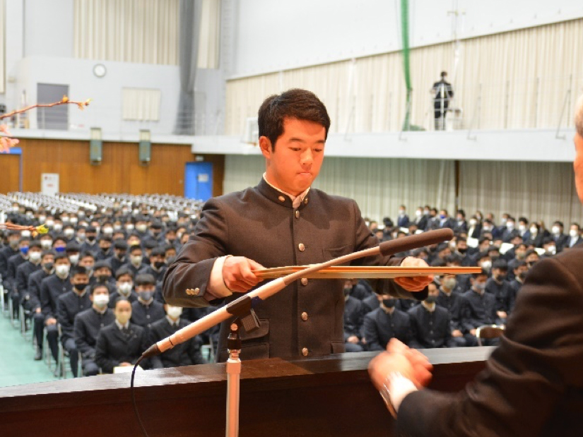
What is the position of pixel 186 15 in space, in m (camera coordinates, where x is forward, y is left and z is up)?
(30.09, 4.13, 8.03)

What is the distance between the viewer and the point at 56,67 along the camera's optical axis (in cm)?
2907

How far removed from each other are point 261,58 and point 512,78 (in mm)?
13271

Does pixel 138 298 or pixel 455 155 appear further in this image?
pixel 455 155

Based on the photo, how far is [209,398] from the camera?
169 cm

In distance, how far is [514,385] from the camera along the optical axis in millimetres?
1130

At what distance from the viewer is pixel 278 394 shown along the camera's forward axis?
5.69 ft

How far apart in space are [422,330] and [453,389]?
22.8 feet

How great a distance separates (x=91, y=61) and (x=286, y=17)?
26.5 feet

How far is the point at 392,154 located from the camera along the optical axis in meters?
19.2

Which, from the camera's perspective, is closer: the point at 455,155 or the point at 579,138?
the point at 579,138

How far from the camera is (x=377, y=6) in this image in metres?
22.7

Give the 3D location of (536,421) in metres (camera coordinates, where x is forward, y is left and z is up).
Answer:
(1.14, -0.37, -0.31)

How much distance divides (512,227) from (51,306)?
33.7 ft

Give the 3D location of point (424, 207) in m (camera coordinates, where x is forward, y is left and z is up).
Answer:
(19.99, -3.51, 0.30)

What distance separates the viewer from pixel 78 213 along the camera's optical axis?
57.6 ft

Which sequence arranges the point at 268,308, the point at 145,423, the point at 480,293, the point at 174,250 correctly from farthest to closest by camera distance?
the point at 174,250, the point at 480,293, the point at 268,308, the point at 145,423

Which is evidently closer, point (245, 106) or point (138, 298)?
point (138, 298)

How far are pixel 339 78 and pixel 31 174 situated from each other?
12.2 metres

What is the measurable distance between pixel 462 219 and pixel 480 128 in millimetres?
2543

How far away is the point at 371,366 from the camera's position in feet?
4.70

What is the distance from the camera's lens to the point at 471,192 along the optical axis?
19662mm

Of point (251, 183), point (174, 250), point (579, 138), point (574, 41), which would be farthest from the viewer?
point (251, 183)
